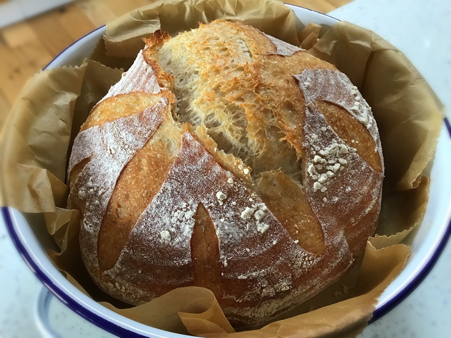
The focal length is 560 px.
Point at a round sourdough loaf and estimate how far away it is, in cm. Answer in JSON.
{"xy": [225, 174], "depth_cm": 34.2}
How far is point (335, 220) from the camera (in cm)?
35.7
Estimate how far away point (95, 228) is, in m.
0.364
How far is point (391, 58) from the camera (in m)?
0.423
